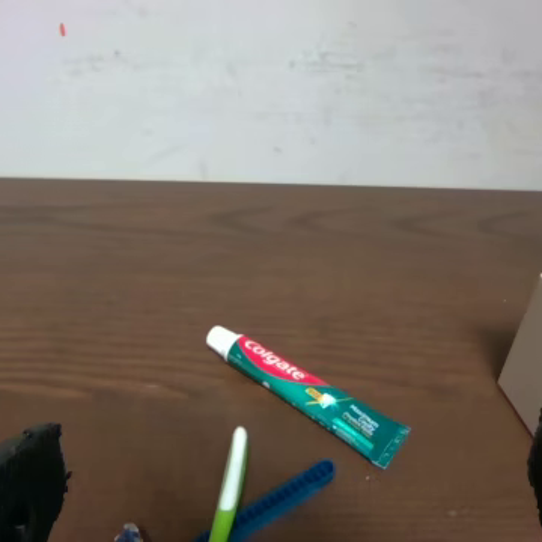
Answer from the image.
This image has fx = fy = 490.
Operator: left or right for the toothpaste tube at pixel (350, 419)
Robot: I'm going with right.
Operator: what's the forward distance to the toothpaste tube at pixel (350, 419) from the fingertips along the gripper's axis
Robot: 15.1 cm in the pointing direction.
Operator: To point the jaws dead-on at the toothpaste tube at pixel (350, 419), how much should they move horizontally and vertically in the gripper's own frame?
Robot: You'd move 3.7 cm to the right and 13.3 cm down.
